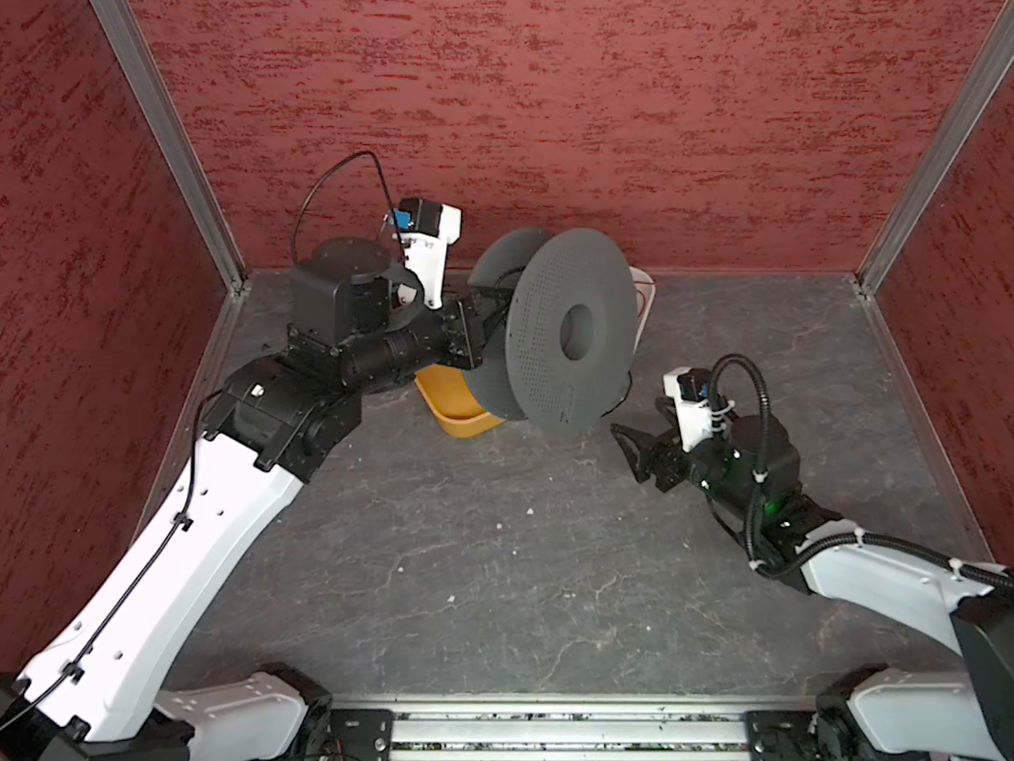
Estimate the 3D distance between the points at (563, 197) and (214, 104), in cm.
56.3
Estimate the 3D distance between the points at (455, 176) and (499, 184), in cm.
7.4
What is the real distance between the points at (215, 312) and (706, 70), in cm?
94.7
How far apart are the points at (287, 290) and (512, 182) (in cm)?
46.4
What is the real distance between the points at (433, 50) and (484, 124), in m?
0.134
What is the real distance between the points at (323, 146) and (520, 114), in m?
0.321
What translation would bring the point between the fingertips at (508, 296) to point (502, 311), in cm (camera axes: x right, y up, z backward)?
-0.5, -1.5, 1.5
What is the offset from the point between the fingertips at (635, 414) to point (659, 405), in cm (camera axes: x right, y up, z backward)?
3.5, 0.9, -1.4
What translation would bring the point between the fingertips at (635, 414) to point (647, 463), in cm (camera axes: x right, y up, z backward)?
0.1, -4.8, 8.6
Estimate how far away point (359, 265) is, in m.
0.476
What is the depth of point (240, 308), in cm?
121.9
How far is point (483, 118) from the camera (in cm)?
101.2
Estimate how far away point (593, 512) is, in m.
0.948
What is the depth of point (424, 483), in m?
0.974
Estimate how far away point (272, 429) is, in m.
0.449
